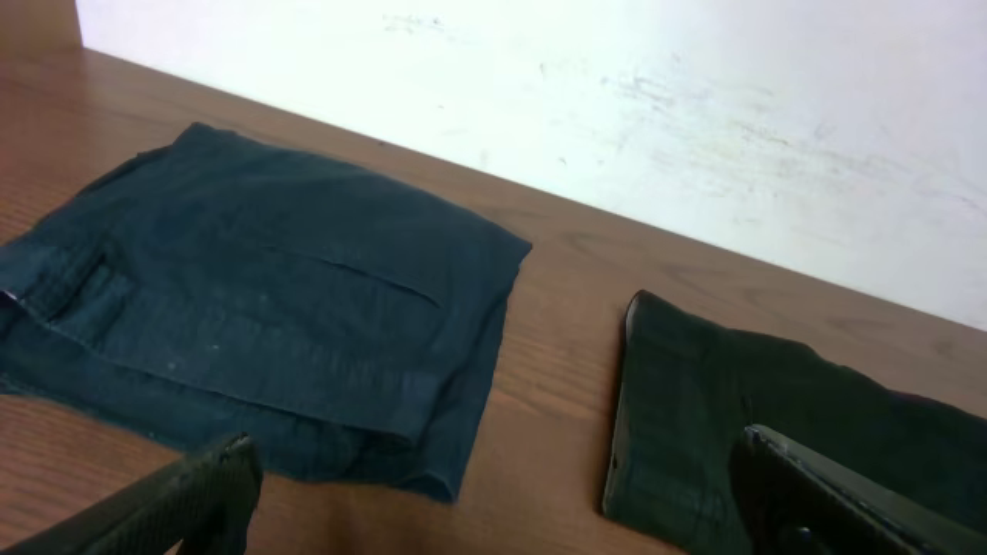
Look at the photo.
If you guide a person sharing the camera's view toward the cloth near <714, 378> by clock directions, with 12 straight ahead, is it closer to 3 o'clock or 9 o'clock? 3 o'clock
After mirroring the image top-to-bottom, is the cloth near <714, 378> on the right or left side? right
